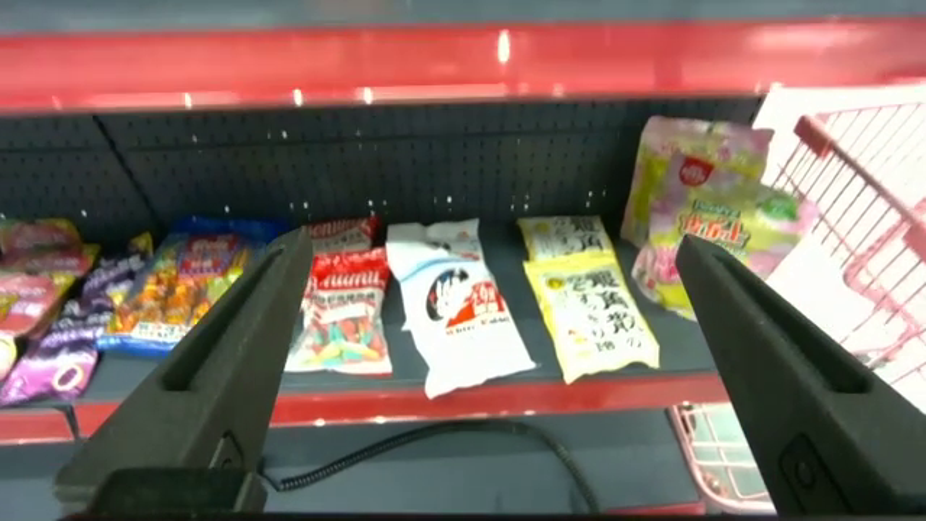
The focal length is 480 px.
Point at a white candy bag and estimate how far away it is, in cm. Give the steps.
Position in the image: (470, 348)
Opposite edges: (406, 315), (495, 286)
Span in pixels = √((495 - 406)² + (315 - 286)²) = 94 px
Actual span ≈ 11.1 cm
Depth = focal length · actual span / span in pixels = 480 · 11.1 / 94 = 56.7 cm
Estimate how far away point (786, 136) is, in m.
0.608
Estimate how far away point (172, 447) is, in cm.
6.8
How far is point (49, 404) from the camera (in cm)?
53.1
